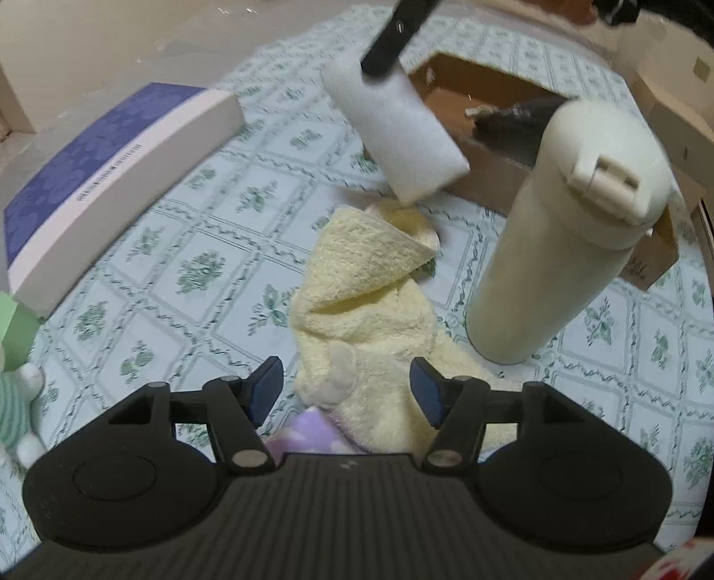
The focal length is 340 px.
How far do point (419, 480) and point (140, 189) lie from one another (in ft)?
1.265

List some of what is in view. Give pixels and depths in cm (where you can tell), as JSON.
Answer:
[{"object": "tall cream flask", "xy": [567, 232], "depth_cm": 11.0}, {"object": "white paper-towel roll", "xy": [395, 130], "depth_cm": 19.1}, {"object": "crumpled yellow towel", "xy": [361, 321]}, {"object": "purple tissue pack", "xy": [308, 430], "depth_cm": 15.5}, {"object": "open cardboard box", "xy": [486, 174], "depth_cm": 26.9}]

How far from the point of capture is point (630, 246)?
0.103 metres

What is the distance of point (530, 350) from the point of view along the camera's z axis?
0.652 feet

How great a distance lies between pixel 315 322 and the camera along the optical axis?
207mm

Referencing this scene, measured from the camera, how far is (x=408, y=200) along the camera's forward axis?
0.717ft

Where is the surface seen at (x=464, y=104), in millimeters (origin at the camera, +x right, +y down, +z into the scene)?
(162, -250, 397)

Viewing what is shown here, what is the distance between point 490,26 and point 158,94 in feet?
2.864

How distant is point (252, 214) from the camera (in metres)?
0.312

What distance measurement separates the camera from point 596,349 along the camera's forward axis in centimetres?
21.8

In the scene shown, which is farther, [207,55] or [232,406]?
[207,55]

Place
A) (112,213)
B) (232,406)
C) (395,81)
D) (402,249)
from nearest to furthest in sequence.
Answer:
(232,406) → (395,81) → (402,249) → (112,213)

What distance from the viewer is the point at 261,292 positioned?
0.879 feet

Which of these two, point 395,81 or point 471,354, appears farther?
point 471,354

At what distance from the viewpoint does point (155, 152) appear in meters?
0.306

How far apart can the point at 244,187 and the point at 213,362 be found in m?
0.189

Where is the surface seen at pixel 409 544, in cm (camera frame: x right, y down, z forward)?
(0.9, 3.9, 3.8)

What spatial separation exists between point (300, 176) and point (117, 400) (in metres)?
0.283
